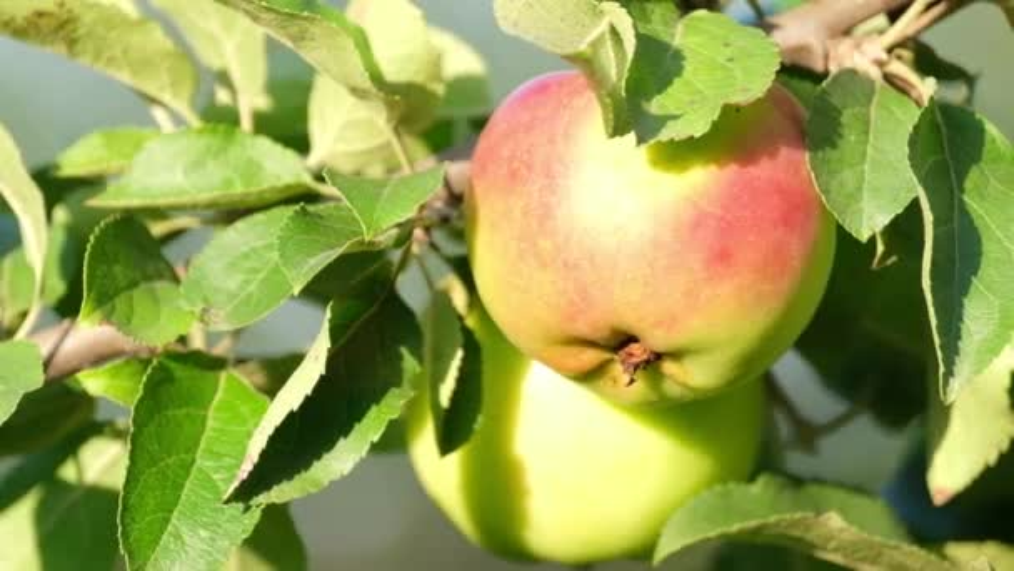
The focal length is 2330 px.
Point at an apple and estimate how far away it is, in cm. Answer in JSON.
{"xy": [646, 242], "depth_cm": 49.3}
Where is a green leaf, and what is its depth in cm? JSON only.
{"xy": [207, 172], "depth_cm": 55.0}
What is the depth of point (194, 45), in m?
0.61
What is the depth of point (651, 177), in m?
0.49
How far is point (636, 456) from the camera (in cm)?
58.8
